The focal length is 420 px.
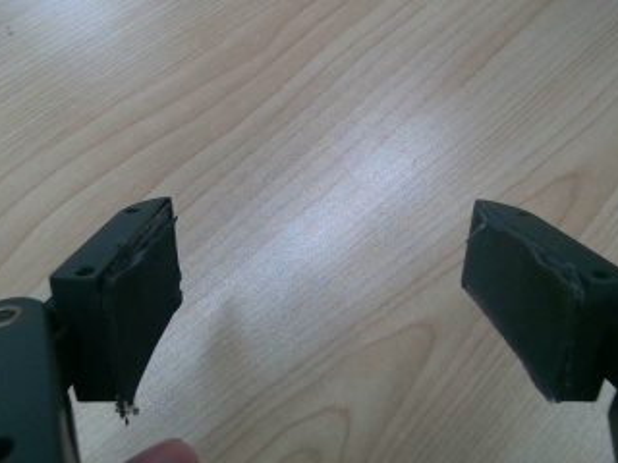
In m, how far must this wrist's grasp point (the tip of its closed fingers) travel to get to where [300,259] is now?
0.037

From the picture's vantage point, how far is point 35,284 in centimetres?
13.8

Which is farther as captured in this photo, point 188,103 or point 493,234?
point 188,103

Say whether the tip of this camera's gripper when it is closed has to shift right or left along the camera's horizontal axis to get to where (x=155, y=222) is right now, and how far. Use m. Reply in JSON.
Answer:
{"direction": "left", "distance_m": 0.036}

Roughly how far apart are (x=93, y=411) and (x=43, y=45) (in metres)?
0.155

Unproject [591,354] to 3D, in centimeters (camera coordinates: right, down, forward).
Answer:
(5.0, 2.2, 7.5)

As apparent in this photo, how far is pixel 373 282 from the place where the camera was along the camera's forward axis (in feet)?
0.455

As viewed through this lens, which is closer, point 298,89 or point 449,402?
point 449,402

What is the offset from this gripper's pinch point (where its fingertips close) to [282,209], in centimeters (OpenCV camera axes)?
(-1.1, -0.3, 4.1)

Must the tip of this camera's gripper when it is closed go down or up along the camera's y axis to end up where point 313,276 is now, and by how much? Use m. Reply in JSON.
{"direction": "down", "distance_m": 0.020}

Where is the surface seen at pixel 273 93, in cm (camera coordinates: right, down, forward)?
(-1.4, -5.5, 16.8)

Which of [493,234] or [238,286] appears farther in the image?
[238,286]

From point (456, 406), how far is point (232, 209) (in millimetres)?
96

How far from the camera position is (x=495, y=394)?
0.126m

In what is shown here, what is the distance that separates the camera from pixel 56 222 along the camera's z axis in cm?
14.6

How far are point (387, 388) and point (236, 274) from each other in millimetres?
59

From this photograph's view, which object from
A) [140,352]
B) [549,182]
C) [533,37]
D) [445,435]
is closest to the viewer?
[140,352]

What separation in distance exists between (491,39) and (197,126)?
0.128 metres

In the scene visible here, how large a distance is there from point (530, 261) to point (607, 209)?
9.1cm

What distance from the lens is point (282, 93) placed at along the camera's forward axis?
6.60 inches

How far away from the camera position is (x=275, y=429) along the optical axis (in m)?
0.122

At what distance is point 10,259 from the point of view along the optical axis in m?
0.141

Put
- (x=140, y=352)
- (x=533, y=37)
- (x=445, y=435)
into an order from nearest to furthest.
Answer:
(x=140, y=352)
(x=445, y=435)
(x=533, y=37)

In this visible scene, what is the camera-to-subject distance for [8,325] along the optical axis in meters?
0.065

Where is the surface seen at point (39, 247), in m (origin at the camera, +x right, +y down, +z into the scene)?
(-0.094, 0.006, 0.143)

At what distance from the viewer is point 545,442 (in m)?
0.121

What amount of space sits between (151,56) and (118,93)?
0.022m
